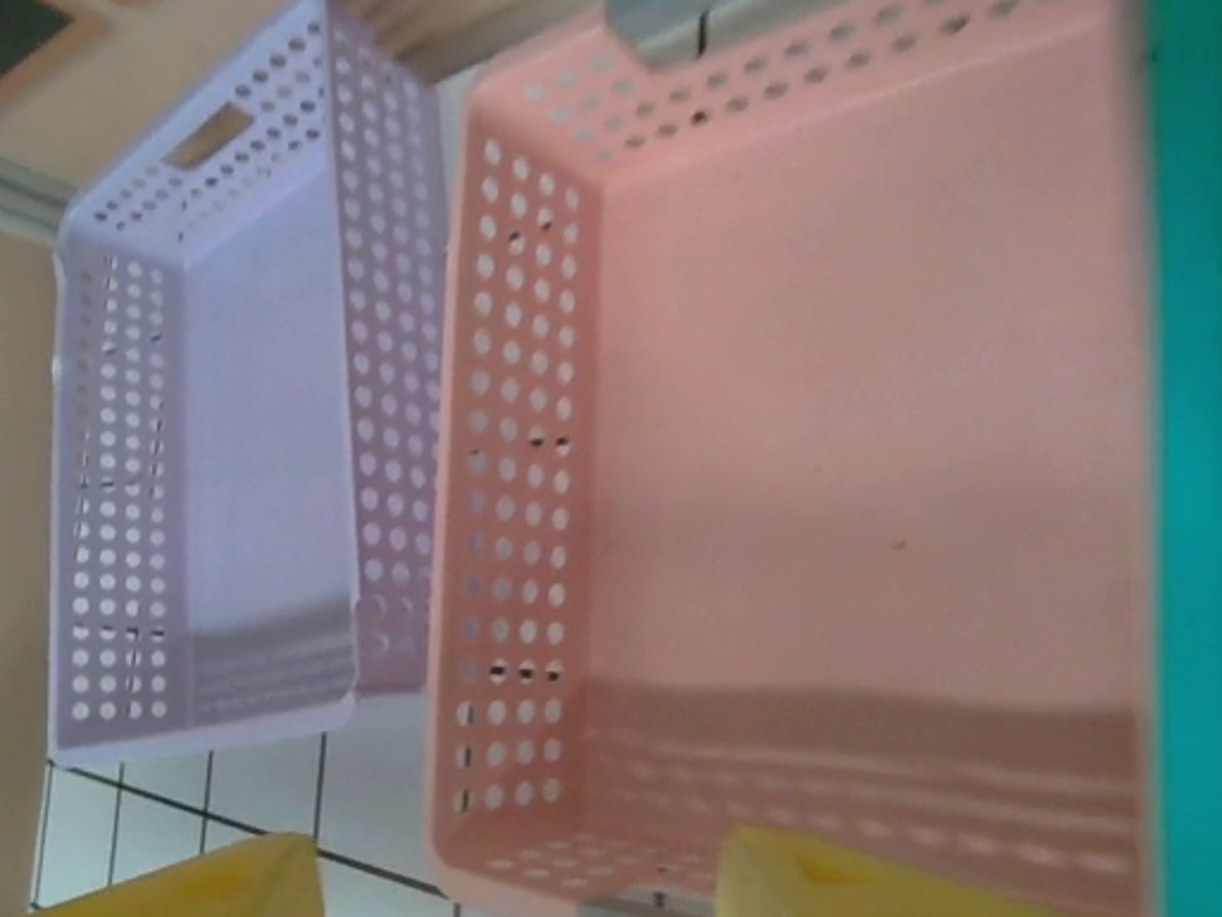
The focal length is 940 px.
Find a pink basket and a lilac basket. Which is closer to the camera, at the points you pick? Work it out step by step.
Pink basket: pixel (792, 546), depth ~ 32.8 cm
Lilac basket: pixel (251, 270), depth ~ 57.1 cm
Comparison: 32.8 < 57.1
Closer to the camera: pink basket
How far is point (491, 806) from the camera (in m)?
0.335
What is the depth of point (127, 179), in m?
0.545
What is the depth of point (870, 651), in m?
0.306
